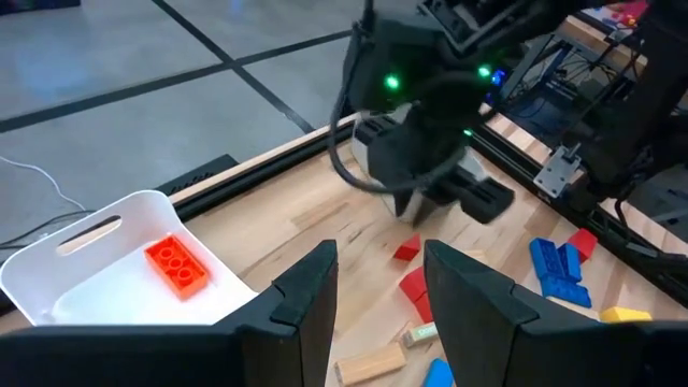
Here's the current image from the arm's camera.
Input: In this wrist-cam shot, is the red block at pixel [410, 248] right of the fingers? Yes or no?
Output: yes
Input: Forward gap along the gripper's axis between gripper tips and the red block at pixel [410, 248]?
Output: About 33.4 centimeters, forward only.
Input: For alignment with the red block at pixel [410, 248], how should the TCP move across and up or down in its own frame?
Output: Go 7.6 centimeters to the right and 17.8 centimeters down.
